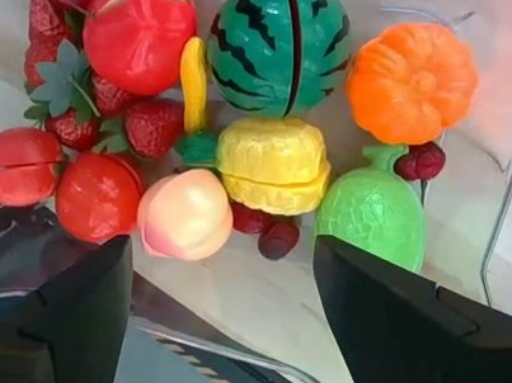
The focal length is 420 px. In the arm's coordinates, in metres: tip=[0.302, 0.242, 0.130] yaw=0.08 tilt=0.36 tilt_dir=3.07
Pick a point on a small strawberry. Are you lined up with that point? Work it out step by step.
Small strawberry: pixel (421, 164)
Going straight down, the gripper lands at: (287, 169)
Offset right in the image ≈ 0.056 m
Offset up in the image ≈ 0.002 m
Image right, in the arm's axes = (cos(yaw), sin(yaw)) = (cos(0.08), sin(0.08)) = (0.997, 0.080)
Image up, in the arm's axes = (-sin(yaw), cos(yaw)) = (-0.080, 0.997)
Move = offset right × image right + offset up × image up = 0.056 × (0.997, 0.080) + 0.002 × (-0.080, 0.997) = (0.056, 0.006) m
New position = tip + move = (0.302, 0.242) + (0.056, 0.006) = (0.358, 0.248) m
Distance to move = √(0.056² + 0.006²) = 0.056 m
Lined up (within 0.02 m)? 0.056 ≥ 0.02, so no
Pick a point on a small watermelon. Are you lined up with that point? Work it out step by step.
Small watermelon: pixel (280, 38)
Going straight down, the gripper lands at: (287, 169)
Offset right in the image ≈ -0.005 m
Offset up in the image ≈ 0.056 m
Image right, in the arm's axes = (cos(yaw), sin(yaw)) = (cos(0.08), sin(0.08)) = (0.997, 0.080)
Image up, in the arm's axes = (-sin(yaw), cos(yaw)) = (-0.080, 0.997)
Move = offset right × image right + offset up × image up = -0.005 × (0.997, 0.080) + 0.056 × (-0.080, 0.997) = (-0.009, 0.055) m
New position = tip + move = (0.302, 0.242) + (-0.009, 0.055) = (0.293, 0.297) m
Distance to move = √((-0.009)² + 0.055²) = 0.056 m
Lined up (within 0.02 m)? 0.056 ≥ 0.02, so no
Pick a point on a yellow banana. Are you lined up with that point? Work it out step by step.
Yellow banana: pixel (192, 57)
Going straight down, the gripper lands at: (287, 169)
Offset right in the image ≈ -0.046 m
Offset up in the image ≈ 0.048 m
Image right, in the arm's axes = (cos(yaw), sin(yaw)) = (cos(0.08), sin(0.08)) = (0.997, 0.080)
Image up, in the arm's axes = (-sin(yaw), cos(yaw)) = (-0.080, 0.997)
Move = offset right × image right + offset up × image up = -0.046 × (0.997, 0.080) + 0.048 × (-0.080, 0.997) = (-0.050, 0.044) m
New position = tip + move = (0.302, 0.242) + (-0.050, 0.044) = (0.252, 0.286) m
Distance to move = √((-0.050)² + 0.044²) = 0.067 m
Lined up (within 0.02 m)? 0.067 ≥ 0.02, so no
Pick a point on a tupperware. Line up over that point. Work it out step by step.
Tupperware: pixel (511, 198)
Going straight down, the gripper lands at: (287, 169)
Offset right in the image ≈ 0.104 m
Offset up in the image ≈ -0.017 m
Image right, in the arm's axes = (cos(yaw), sin(yaw)) = (cos(0.08), sin(0.08)) = (0.997, 0.080)
Image up, in the arm's axes = (-sin(yaw), cos(yaw)) = (-0.080, 0.997)
Move = offset right × image right + offset up × image up = 0.104 × (0.997, 0.080) + (-0.017) × (-0.080, 0.997) = (0.105, -0.009) m
New position = tip + move = (0.302, 0.242) + (0.105, -0.009) = (0.407, 0.233) m
Distance to move = √(0.105² + (-0.009)²) = 0.105 m
Lined up to begin with (within 0.02 m)? 0.105 ≥ 0.02, so no
